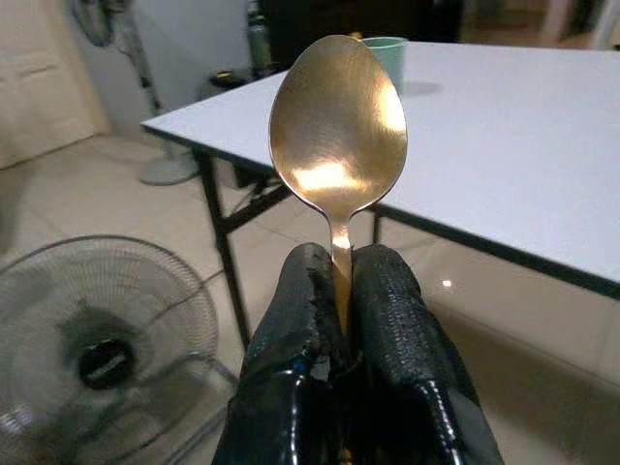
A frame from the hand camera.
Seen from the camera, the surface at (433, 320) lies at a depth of 0.067 meters.
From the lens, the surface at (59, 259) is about 0.651 meters away.
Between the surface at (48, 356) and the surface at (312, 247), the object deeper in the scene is the surface at (48, 356).
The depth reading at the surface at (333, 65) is 0.124 meters.
